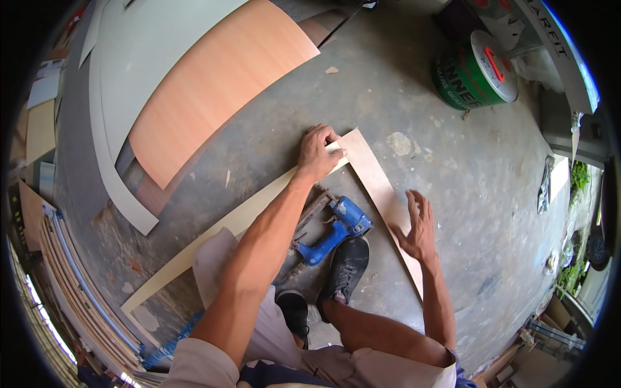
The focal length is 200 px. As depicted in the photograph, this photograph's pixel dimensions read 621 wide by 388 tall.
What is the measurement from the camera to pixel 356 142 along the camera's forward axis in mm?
439

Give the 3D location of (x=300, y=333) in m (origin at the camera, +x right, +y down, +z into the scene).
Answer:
(-0.035, 0.371, 0.495)

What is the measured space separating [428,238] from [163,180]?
2.209ft

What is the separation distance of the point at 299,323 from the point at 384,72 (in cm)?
74.4

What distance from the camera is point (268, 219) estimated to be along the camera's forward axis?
31.5 centimetres

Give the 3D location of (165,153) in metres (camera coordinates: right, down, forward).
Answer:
(-0.368, -0.130, 0.394)

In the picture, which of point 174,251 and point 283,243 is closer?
point 283,243

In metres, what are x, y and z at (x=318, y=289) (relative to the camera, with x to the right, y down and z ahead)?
(0.018, 0.253, 0.562)

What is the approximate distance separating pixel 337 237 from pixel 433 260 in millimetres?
238

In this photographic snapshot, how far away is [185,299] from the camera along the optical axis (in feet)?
2.00

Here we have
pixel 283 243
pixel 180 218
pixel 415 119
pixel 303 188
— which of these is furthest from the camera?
pixel 180 218

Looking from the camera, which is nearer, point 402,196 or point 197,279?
point 197,279

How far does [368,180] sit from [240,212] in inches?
12.69

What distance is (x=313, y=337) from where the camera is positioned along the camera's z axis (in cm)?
62.5

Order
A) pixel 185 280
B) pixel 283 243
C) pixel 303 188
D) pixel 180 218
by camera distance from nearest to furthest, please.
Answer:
pixel 283 243 < pixel 303 188 < pixel 180 218 < pixel 185 280

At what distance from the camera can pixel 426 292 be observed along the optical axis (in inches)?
14.40

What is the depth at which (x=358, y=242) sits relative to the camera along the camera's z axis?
49.6 cm

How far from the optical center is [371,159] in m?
0.45

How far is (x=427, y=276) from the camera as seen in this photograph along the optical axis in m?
0.38

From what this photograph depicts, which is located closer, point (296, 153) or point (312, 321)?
point (296, 153)

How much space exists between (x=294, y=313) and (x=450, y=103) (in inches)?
30.54

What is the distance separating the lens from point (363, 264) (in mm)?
510

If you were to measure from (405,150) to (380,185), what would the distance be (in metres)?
0.12
